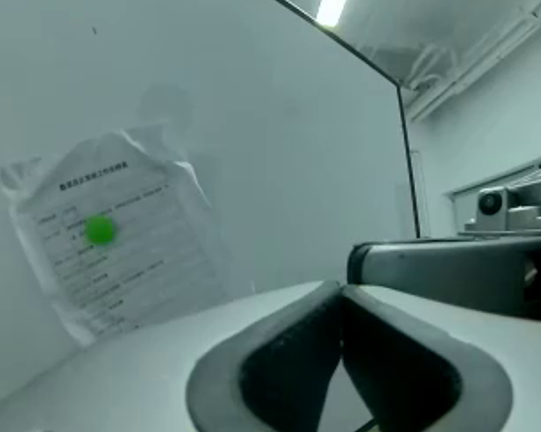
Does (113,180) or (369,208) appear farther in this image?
(369,208)

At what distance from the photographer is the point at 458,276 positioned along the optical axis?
0.086 metres

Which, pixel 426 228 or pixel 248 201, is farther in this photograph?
pixel 426 228

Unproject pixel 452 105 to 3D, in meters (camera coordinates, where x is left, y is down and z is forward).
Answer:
(-2.212, -1.295, 2.582)

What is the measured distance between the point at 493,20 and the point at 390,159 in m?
2.941

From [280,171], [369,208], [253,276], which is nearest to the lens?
[253,276]

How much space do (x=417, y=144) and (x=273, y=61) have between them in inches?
125.64

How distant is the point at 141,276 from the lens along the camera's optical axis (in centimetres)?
29.9

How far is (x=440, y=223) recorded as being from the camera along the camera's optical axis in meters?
2.858

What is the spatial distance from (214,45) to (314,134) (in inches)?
9.12

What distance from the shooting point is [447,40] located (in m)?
2.115

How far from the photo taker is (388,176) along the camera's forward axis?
1.981ft

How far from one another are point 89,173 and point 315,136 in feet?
1.180

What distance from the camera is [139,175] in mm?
305

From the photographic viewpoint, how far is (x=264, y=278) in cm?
38.7

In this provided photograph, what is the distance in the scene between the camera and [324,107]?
0.497 meters

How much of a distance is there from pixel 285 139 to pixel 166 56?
0.728ft

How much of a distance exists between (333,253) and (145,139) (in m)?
0.341

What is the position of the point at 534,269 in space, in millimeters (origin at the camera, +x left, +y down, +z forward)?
(-114, 32, 86)

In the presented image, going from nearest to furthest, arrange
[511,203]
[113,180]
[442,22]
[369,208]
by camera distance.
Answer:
[511,203] → [113,180] → [369,208] → [442,22]

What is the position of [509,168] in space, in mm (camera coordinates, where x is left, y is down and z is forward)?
(-2347, -367, 1969)

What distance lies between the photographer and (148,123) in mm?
312

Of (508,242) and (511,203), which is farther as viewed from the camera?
(511,203)
